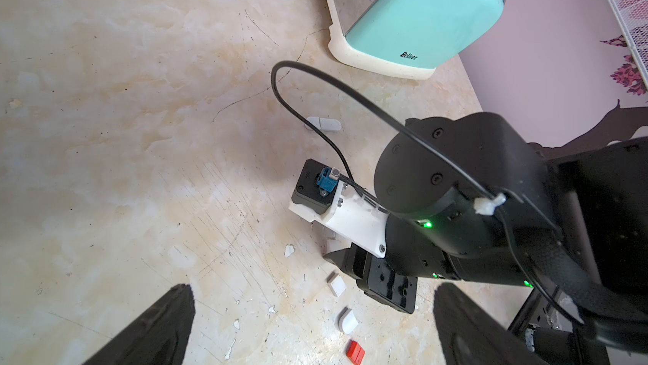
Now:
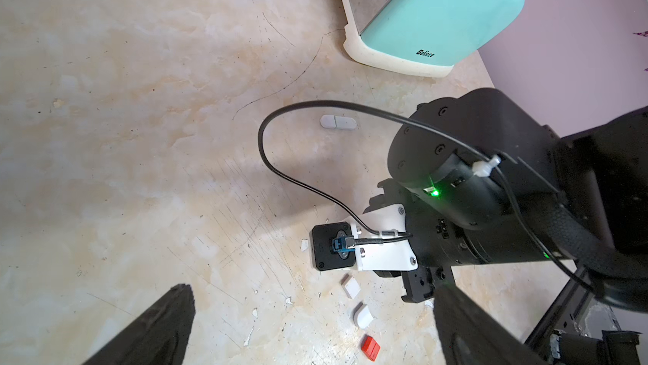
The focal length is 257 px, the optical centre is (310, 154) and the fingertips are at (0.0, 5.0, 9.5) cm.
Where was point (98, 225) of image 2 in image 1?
[62, 237]
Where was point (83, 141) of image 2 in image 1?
[45, 145]
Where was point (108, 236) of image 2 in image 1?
[74, 248]
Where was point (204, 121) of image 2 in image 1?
[182, 123]
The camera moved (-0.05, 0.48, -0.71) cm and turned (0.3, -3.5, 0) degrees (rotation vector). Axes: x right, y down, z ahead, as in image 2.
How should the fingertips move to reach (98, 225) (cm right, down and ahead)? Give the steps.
In image 1: (62, 237)
Lens distortion: small
With the camera's turn undone = (62, 237) rotated by (-0.3, 3.5, 0) degrees = (90, 234)
Parallax in y = 234 − 225 = 9 px, too small to triangulate
Depth ≈ 21.1 cm
Right of the camera ≈ -17.4 cm
Down from the camera ≈ 5.5 cm
From the fingertips = (right, down, depth) − fingertips = (-17.4, 5.5, 21.1) − (0.0, 5.0, 9.5) = (-17.4, 0.5, 11.6) cm
Between the fingers? no
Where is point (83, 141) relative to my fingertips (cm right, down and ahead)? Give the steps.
In image 1: (45, 145)
Lens distortion: small
With the camera's turn undone = (45, 145) rotated by (-0.3, 3.5, 0) degrees = (76, 147)
Parallax in x = 76 − 83 = -7 px, too small to triangulate
Depth ≈ 22.3 cm
Right of the camera = (x − centre x) × depth / focal length = (83 − 310) × 22.3 / 257 = -19.7 cm
Down from the camera = (y − centre y) × depth / focal length = (141 − 154) × 22.3 / 257 = -1.1 cm
From the fingertips = (right, down, depth) − fingertips = (-19.7, -1.1, 22.3) − (0.0, 5.0, 9.5) = (-19.7, -6.1, 12.8) cm
Between the fingers? no
